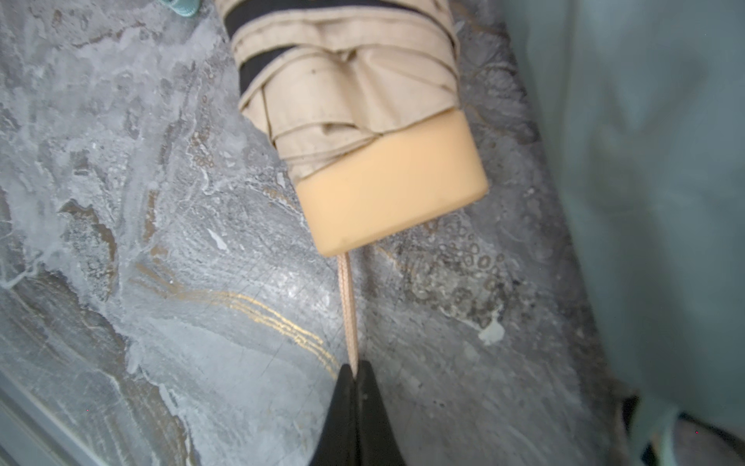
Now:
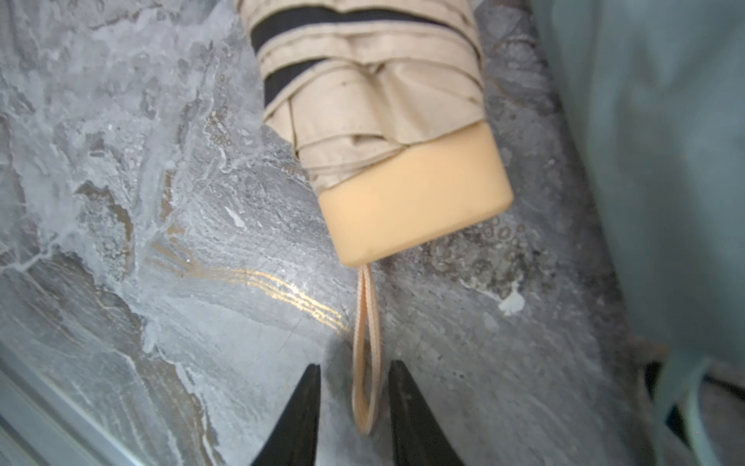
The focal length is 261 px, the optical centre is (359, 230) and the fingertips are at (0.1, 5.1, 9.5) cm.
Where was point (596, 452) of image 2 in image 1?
out of view
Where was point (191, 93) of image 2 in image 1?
[173, 114]
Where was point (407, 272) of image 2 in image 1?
[388, 299]
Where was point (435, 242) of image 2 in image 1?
[416, 269]
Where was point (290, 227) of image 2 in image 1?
[272, 251]
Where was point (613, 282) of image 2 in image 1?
[592, 314]
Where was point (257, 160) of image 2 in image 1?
[239, 183]
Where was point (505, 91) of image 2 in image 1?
[485, 118]
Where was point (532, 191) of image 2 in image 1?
[512, 220]
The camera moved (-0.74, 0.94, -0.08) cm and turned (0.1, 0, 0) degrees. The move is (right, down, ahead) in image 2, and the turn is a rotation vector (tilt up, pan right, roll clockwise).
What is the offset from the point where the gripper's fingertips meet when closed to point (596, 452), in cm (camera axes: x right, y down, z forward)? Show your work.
In image 1: out of view, so can't triangulate
Depth: about 8.4 cm
Right of the camera: about 7.7 cm
Down from the camera: about 6.7 cm
Offset = (right, down, depth) - fingertips = (7.7, 6.7, 8.4) - (0.1, 5.1, 9.5) = (7.6, 1.6, -1.1) cm
Would the fingertips close on that exact spot? no
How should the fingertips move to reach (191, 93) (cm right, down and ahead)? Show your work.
In image 1: (173, 114)
Lens distortion: small, but non-square pixels can throw off triangulation
Depth: about 12.0 cm
Right of the camera: about -7.7 cm
Down from the camera: about -5.9 cm
Offset = (right, down, depth) - fingertips = (-7.7, -5.9, 12.0) - (0.1, 5.1, 9.5) = (-7.8, -11.0, 2.5) cm
Would the fingertips close on that exact spot? no
